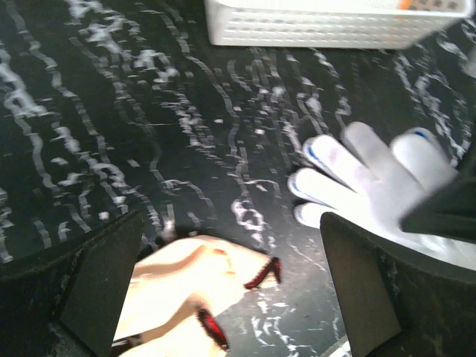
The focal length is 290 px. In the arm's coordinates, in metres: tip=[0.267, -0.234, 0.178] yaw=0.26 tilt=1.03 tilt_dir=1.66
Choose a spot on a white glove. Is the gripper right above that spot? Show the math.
White glove: at (387, 180)
Spot straight below the gripper: (189, 219)
Offset right in the image ≈ 0.195 m
Offset up in the image ≈ 0.040 m
Image right, in the arm's axes = (cos(yaw), sin(yaw)) = (cos(0.26), sin(0.26)) = (0.966, 0.257)
Image up, in the arm's axes = (-sin(yaw), cos(yaw)) = (-0.257, 0.966)
Move = offset right × image right + offset up × image up = 0.195 × (0.966, 0.257) + 0.040 × (-0.257, 0.966) = (0.178, 0.089) m
Target = tip + move = (0.267, -0.234) + (0.178, 0.089) = (0.445, -0.145) m
Length of the move = √(0.178² + 0.089²) = 0.199 m
Lined up (within 0.02 m)? 0.199 ≥ 0.02, so no
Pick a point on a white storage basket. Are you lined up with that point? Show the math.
White storage basket: at (239, 22)
Spot straight below the gripper: (189, 219)
Offset right in the image ≈ 0.036 m
Offset up in the image ≈ 0.192 m
Image right, in the arm's axes = (cos(yaw), sin(yaw)) = (cos(0.26), sin(0.26)) = (0.966, 0.257)
Image up, in the arm's axes = (-sin(yaw), cos(yaw)) = (-0.257, 0.966)
Move = offset right × image right + offset up × image up = 0.036 × (0.966, 0.257) + 0.192 × (-0.257, 0.966) = (-0.015, 0.195) m
Target = tip + move = (0.267, -0.234) + (-0.015, 0.195) = (0.252, -0.039) m
Length of the move = √((-0.015)² + 0.195²) = 0.196 m
Lined up (within 0.02 m)? 0.196 ≥ 0.02, so no
